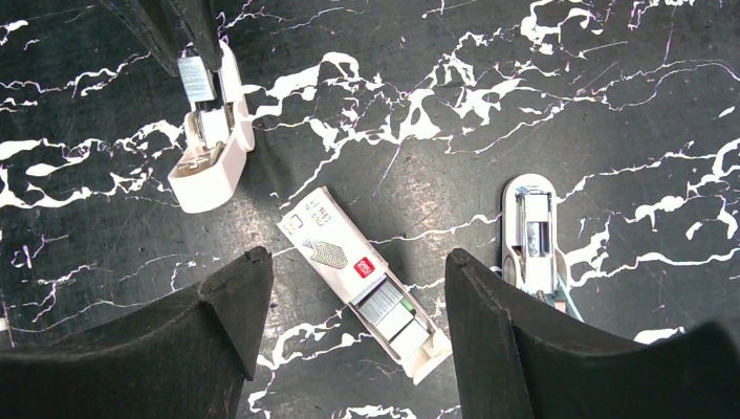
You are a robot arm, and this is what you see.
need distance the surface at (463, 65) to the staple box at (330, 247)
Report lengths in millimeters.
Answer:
123mm
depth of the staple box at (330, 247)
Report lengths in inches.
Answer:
8.9in
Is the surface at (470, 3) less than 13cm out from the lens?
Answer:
No
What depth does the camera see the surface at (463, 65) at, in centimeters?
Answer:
24.8cm
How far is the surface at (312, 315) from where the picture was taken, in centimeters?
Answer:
24.7cm
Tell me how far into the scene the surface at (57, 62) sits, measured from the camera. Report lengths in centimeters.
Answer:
24.8cm
